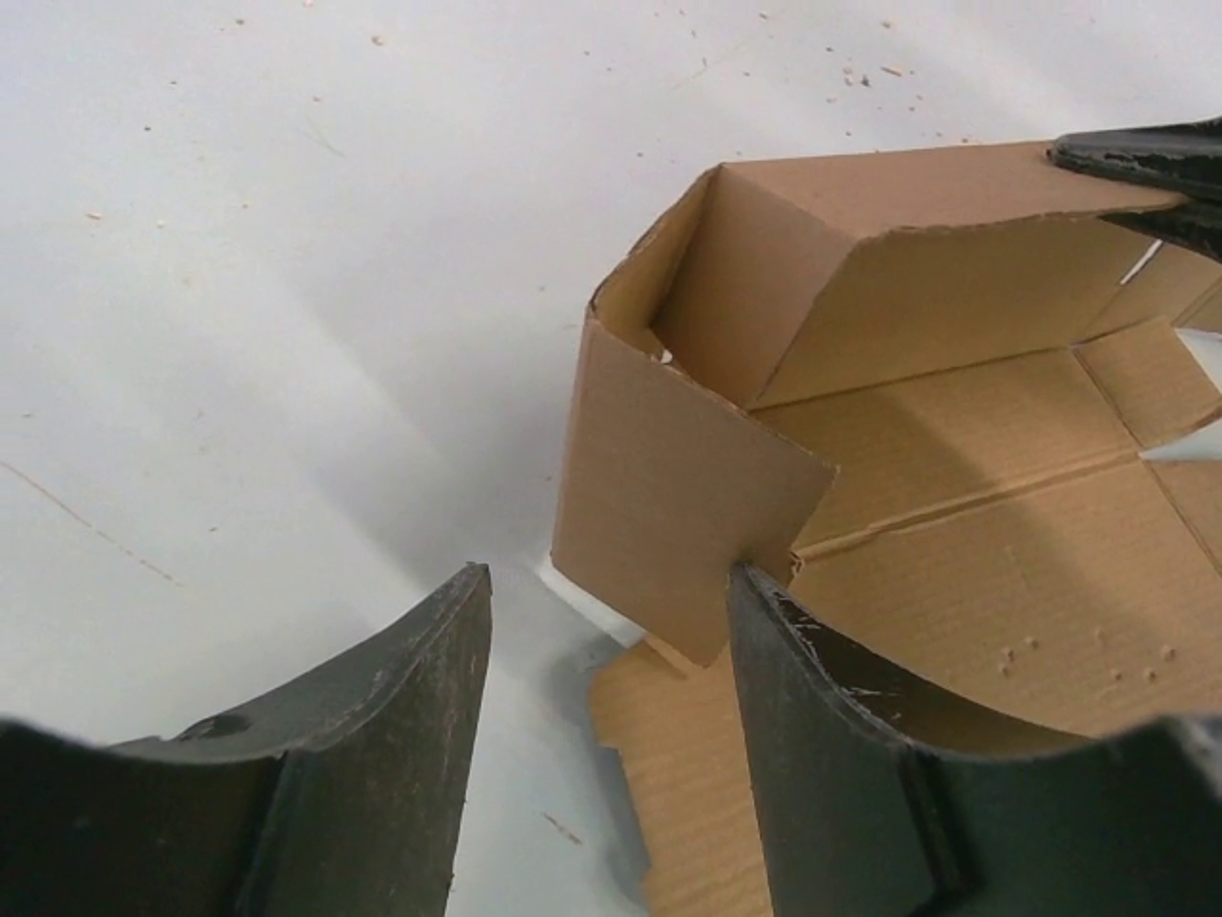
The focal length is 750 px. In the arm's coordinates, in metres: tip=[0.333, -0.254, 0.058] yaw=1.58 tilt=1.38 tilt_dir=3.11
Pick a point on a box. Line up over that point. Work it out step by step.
Box: pixel (884, 377)
Spot straight below the gripper: (569, 637)
Gap right in the picture ≈ 0.101 m
Gap up in the picture ≈ 0.088 m
Picture right, in the arm's axes = (cos(yaw), sin(yaw)) = (cos(1.58), sin(1.58)) = (-0.009, 1.000)
Picture up, in the arm's axes = (-sin(yaw), cos(yaw)) = (-1.000, -0.009)
Move = gap right × picture right + gap up × picture up = 0.101 × (-0.009, 1.000) + 0.088 × (-1.000, -0.009) = (-0.089, 0.100) m
Target = tip + move = (0.333, -0.254) + (-0.089, 0.100) = (0.244, -0.154) m
Length of the move = √((-0.089)² + 0.100²) = 0.134 m
Lined up already (within 0.02 m)? 0.134 ≥ 0.02, so no
